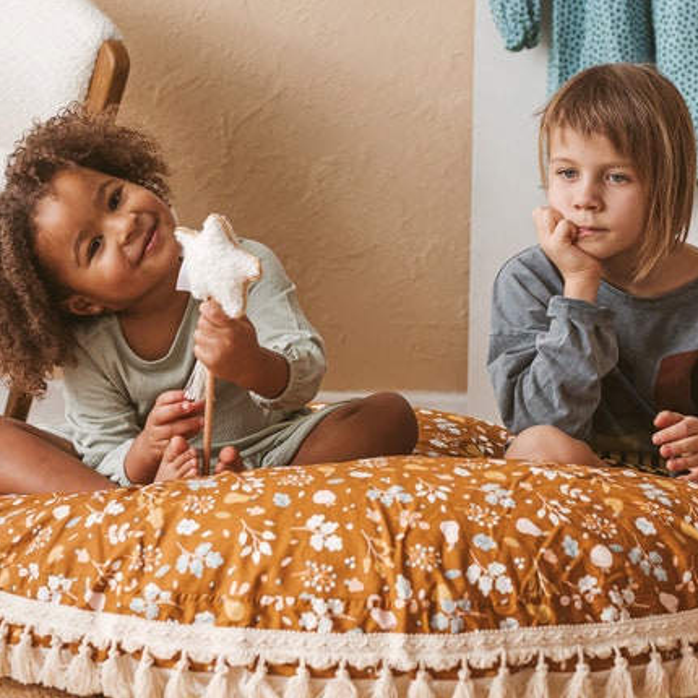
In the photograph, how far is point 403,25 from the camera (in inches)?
110

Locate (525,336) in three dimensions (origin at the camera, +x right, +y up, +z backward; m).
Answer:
(0.20, 0.01, -1.84)

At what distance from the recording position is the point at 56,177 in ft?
6.06

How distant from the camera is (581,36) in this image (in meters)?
2.65

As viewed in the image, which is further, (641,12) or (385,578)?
(641,12)

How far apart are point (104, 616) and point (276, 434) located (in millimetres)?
475

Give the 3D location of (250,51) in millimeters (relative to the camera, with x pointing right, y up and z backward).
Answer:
(-176, 531, -2838)

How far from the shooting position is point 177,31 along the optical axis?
9.33 ft

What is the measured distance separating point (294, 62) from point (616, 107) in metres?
1.14

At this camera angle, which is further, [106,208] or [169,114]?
[169,114]

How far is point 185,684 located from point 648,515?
450 mm

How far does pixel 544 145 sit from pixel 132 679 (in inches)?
33.9

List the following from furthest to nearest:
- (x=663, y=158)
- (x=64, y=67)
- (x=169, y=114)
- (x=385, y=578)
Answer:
(x=169, y=114) > (x=64, y=67) > (x=663, y=158) > (x=385, y=578)

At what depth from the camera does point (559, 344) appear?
174 centimetres

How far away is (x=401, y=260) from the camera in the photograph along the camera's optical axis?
289 cm

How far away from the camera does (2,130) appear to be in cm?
255

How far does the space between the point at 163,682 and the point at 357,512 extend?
0.75 ft

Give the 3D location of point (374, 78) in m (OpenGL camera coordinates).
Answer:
(0.04, 0.48, -2.83)

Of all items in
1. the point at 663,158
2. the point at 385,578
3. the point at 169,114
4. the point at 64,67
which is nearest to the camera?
the point at 385,578

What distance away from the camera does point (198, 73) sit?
2.86 m

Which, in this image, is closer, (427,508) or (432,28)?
(427,508)

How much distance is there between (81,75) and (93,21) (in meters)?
0.09

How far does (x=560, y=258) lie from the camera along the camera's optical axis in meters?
1.78
